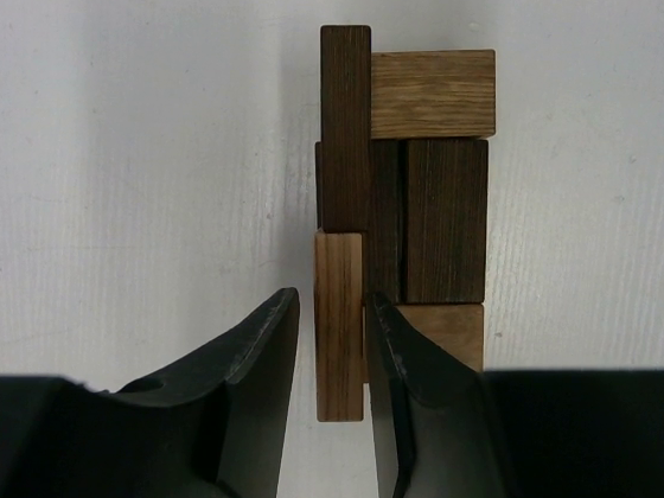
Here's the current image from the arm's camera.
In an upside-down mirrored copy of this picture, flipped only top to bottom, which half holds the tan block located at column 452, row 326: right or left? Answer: right
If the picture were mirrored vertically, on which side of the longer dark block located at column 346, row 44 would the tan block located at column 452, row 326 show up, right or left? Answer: right
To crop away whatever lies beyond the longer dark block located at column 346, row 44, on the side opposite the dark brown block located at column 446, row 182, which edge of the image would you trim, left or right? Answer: left
